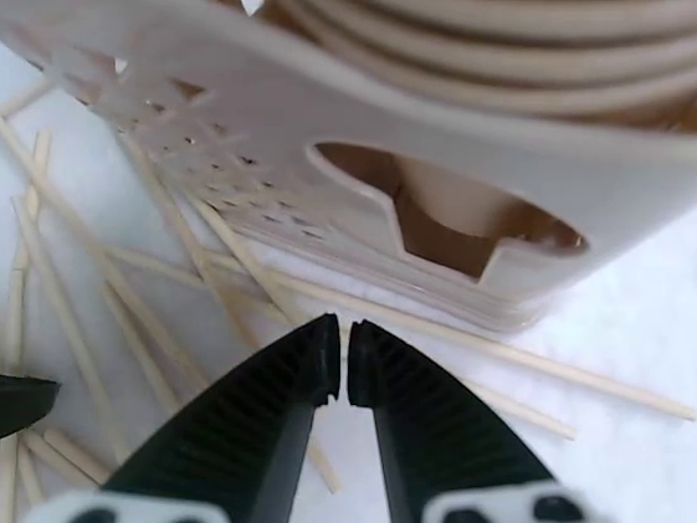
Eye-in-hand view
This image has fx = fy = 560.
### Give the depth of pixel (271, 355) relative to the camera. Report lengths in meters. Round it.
I'd say 0.12 m.

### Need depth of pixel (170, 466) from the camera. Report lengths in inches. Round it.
The camera is 3 in from pixel (170, 466).

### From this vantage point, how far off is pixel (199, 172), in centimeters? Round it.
Roughly 16 cm from the viewpoint.

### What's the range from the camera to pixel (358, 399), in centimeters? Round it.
Pixel (358, 399) sits about 13 cm away.

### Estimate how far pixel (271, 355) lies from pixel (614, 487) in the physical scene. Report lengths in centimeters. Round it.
I'd say 14 cm.

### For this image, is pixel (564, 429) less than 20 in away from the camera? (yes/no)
Yes

